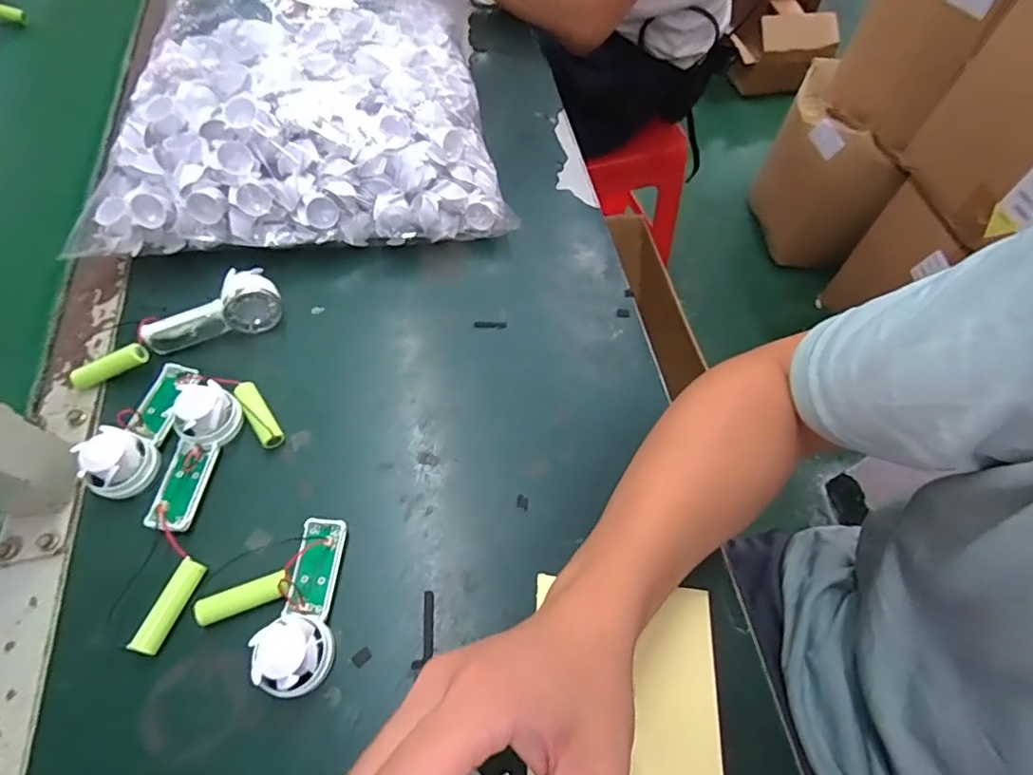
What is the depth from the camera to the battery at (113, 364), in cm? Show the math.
Edge pixels: (71, 385), (147, 349)
Real size across the view ≈ 5.9 cm
Apparent size = √((147 − 71)² + (385 − 349)²) = 84 px
Focal length ≈ 550 px
Depth = focal length × real size ÷ apparent size = 550 × 5.9 ÷ 84 = 38.6 cm
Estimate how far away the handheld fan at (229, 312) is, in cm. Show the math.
Edge pixels: (137, 332), (282, 300)
Real size across the view ≈ 11.0 cm
Apparent size = √((282 − 137)² + (332 − 300)²) = 148 px
Depth = focal length × real size ÷ apparent size = 550 × 11.0 ÷ 148 = 40.9 cm
